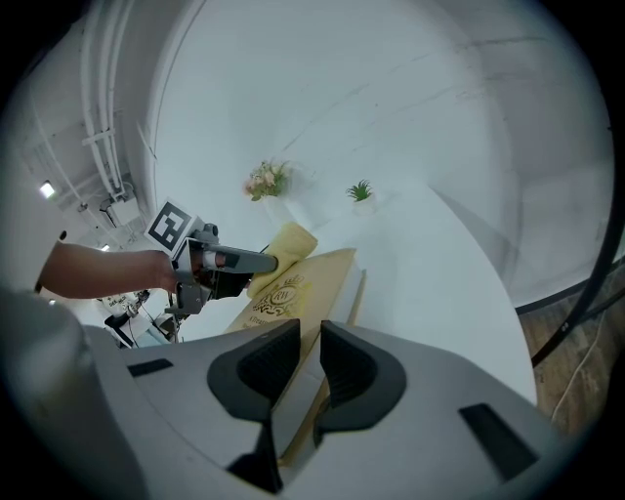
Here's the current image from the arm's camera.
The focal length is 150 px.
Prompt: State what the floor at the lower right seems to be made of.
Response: Wood or wood-look planks

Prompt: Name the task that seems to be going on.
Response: Wiping a book with a cloth

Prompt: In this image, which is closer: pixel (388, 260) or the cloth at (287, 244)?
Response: pixel (388, 260)

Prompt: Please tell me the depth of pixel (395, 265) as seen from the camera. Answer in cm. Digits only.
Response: 18.3

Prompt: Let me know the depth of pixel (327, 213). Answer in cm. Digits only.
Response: 53.7

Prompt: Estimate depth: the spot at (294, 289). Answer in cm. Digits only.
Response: 16.4

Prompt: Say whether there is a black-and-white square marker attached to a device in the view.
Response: Yes, a black-and-white square marker is attached to the device on the left.

